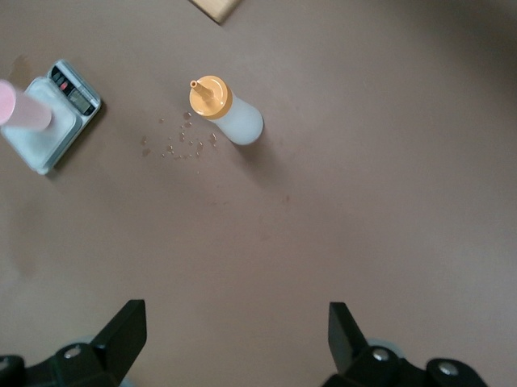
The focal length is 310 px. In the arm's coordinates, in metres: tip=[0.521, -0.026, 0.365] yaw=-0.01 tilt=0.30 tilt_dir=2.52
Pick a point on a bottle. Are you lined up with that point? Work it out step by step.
Bottle: at (214, 101)
Spot straight below the gripper: (306, 240)
Error right in the image ≈ -0.096 m
Error up in the image ≈ 0.191 m
Image right, in the arm's axes = (cos(yaw), sin(yaw)) = (cos(-0.01), sin(-0.01)) = (1.000, -0.010)
Image up, in the arm's axes = (-sin(yaw), cos(yaw)) = (0.010, 1.000)
Move = error right × image right + error up × image up = -0.096 × (1.000, -0.010) + 0.191 × (0.010, 1.000) = (-0.094, 0.192) m
Target = tip + move = (0.521, -0.026) + (-0.094, 0.192) = (0.427, 0.166) m
Distance to move = √((-0.094)² + 0.192²) = 0.214 m
Lined up (within 0.02 m)? 0.214 ≥ 0.02, so no
